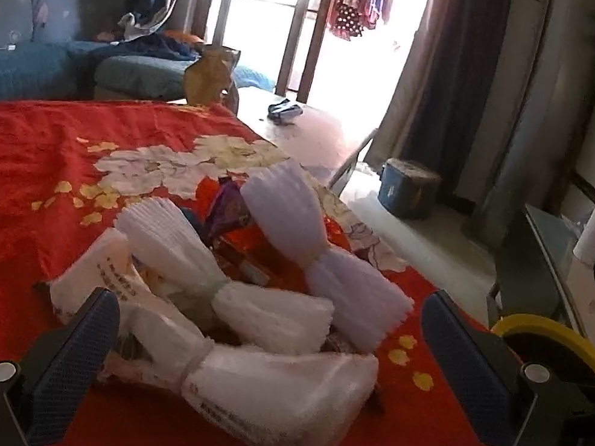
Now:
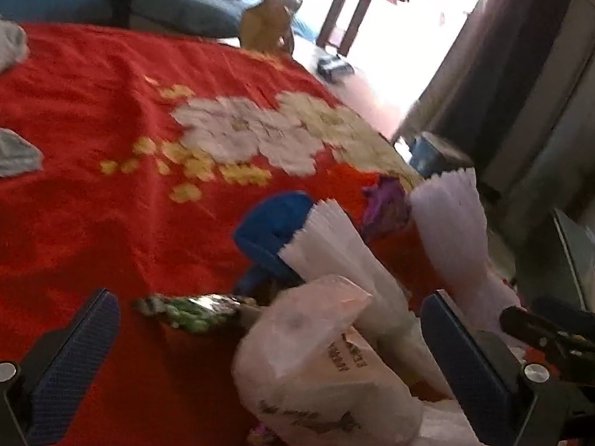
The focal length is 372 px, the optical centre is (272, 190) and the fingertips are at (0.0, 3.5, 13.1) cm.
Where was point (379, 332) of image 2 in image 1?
[196, 292]
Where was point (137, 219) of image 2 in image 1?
[46, 236]
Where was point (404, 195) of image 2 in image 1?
[239, 191]
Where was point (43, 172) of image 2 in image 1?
out of view
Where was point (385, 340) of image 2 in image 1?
[205, 300]
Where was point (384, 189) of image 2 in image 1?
[222, 188]
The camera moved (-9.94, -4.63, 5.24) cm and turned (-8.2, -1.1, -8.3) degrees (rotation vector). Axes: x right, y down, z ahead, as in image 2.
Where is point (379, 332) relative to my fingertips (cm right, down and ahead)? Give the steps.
In image 1: (196, 292)
Lens distortion: too large to triangulate
Estimated depth ≈ 16.2 cm
Right of the camera ≈ 5.1 cm
Down from the camera ≈ 6.7 cm
Offset = (right, down, depth) - fingertips = (5.1, 6.7, 16.2) - (0.0, 3.5, 13.1) = (5.1, 3.2, 3.1) cm
If I closed now, would that point be between the fingertips? no
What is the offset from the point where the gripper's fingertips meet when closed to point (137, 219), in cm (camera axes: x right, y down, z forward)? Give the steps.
In image 1: (46, 236)
Lens distortion: too large to triangulate
Estimated depth ≈ 21.9 cm
Right of the camera ≈ -8.4 cm
Down from the camera ≈ 1.8 cm
Offset = (right, down, depth) - fingertips = (-8.4, 1.8, 21.9) - (0.0, 3.5, 13.1) = (-8.4, -1.7, 8.8) cm
If I closed now, would that point be between the fingertips? no
